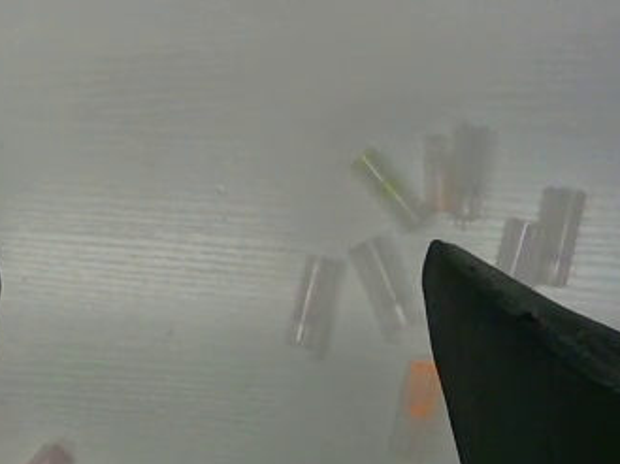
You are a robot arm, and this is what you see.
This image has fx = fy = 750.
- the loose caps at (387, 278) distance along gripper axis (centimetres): 8.7
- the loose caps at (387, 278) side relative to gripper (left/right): right
